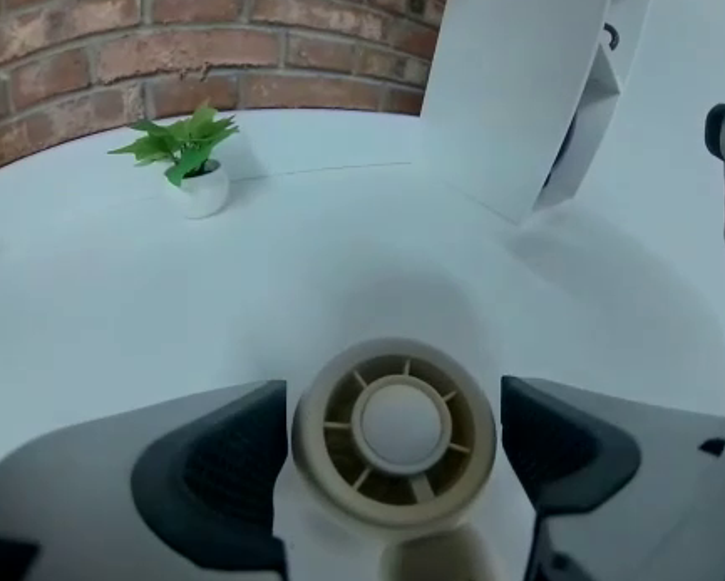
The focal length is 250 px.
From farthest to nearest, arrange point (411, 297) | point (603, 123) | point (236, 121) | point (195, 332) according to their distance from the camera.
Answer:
1. point (603, 123)
2. point (236, 121)
3. point (411, 297)
4. point (195, 332)

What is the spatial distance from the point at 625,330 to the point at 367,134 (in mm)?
422

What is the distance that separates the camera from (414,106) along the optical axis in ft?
1.445

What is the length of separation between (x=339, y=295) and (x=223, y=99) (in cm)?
33.2

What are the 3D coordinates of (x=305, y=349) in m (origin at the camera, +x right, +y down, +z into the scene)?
(-0.034, 0.035, 0.153)

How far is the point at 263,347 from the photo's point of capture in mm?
151

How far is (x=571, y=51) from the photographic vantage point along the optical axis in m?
0.144

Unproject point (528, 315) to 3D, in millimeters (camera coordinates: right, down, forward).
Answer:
(140, 25, 188)

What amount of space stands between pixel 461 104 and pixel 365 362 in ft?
1.255

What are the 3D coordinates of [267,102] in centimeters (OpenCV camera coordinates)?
(-15.1, -27.1, 31.1)

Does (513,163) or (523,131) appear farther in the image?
(513,163)

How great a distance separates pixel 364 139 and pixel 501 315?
31.4cm

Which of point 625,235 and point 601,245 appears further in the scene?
point 625,235

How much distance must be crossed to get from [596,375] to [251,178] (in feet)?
1.364

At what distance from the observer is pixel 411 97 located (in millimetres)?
423

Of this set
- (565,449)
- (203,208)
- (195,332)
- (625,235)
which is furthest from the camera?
(625,235)

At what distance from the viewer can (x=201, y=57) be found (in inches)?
8.82

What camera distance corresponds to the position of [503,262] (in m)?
0.236

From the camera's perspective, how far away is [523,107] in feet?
0.734

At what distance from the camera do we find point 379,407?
8.3cm

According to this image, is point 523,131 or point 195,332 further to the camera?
point 523,131

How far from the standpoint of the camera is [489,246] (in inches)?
9.96

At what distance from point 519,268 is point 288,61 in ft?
1.378
